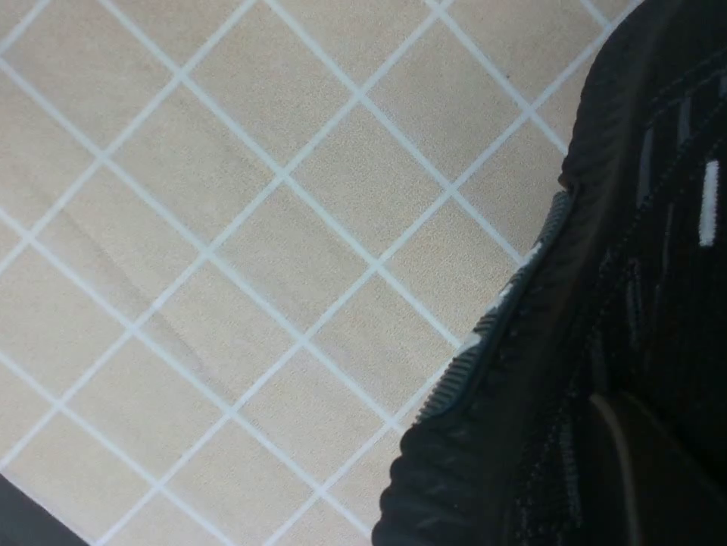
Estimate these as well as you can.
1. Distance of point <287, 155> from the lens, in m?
0.249 meters.
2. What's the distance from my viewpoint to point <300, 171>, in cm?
25.0 centimeters.
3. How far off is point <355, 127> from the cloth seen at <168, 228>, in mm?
77 millimeters.
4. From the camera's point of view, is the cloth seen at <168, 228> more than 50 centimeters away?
No.
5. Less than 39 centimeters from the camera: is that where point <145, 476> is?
Yes.
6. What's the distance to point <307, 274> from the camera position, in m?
0.256 meters.
